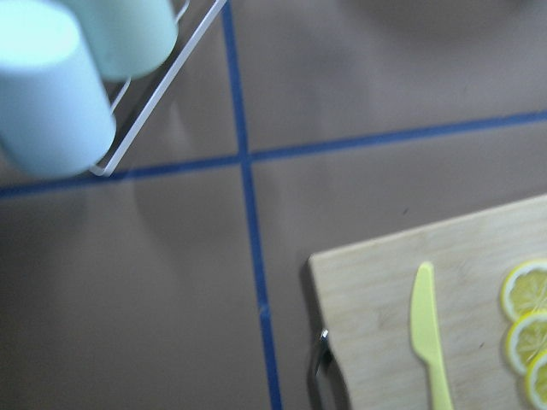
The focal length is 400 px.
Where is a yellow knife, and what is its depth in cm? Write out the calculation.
Position in the image: (424, 326)
Edges: (411, 339), (440, 335)
Apparent size = √((440 - 411)² + (339 - 335)²) = 29 px
Actual size ≈ 2.4 cm
Distance from the camera = focal length · actual size / apparent size = 400 · 2.4 / 29 = 33.1 cm
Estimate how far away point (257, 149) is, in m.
0.35
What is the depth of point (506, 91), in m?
0.36
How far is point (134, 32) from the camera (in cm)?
25.4
